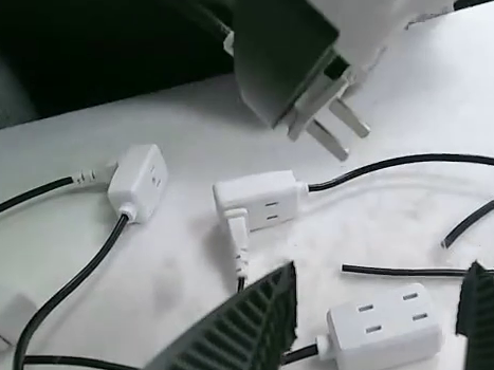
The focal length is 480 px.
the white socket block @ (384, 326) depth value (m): 0.20
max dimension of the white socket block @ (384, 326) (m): 0.05
